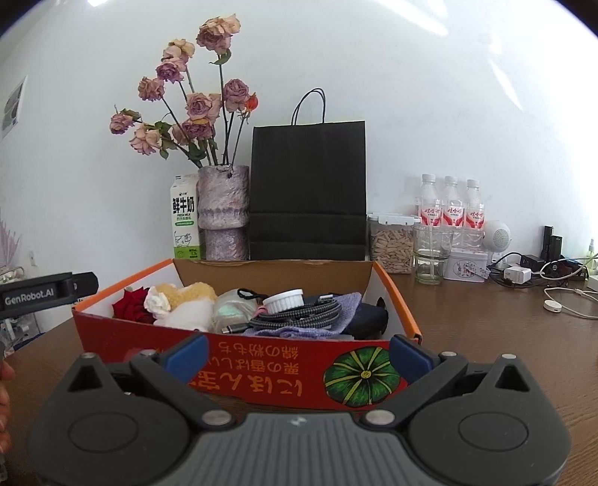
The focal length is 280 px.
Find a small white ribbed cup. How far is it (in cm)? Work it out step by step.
Pixel: (283, 300)
Edges: (263, 307), (302, 296)
Size in pixels = √((302 − 263)² + (307 − 296)²) = 41 px
True size ≈ 4.1 cm
Depth = focal length × true size ÷ size in pixels = 280 × 4.1 ÷ 41 = 28.0 cm
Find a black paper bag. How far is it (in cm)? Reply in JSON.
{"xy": [308, 191], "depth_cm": 56.9}
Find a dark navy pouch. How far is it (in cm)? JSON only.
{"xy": [368, 318], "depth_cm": 26.2}
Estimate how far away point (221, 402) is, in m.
0.211
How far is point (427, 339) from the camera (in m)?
0.311
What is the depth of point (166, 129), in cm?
56.5
